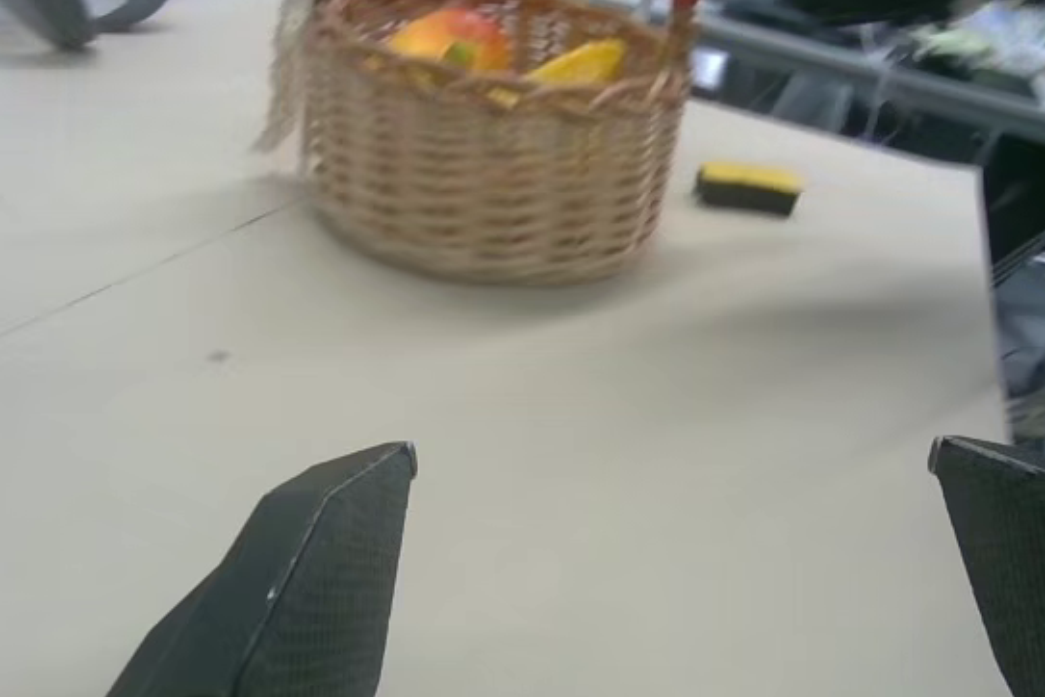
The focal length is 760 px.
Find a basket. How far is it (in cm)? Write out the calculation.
Location: (484, 178)
Edge pixels: (305, 101), (668, 163)
Size in pixels = √((668 - 305)² + (163 - 101)²) = 368 px
Real size ≈ 16.5 cm
Depth = focal length · real size / size in pixels = 760 · 16.5 / 368 = 34.1 cm
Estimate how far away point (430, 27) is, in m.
0.395
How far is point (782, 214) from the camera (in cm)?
50.0
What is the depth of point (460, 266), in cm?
34.2
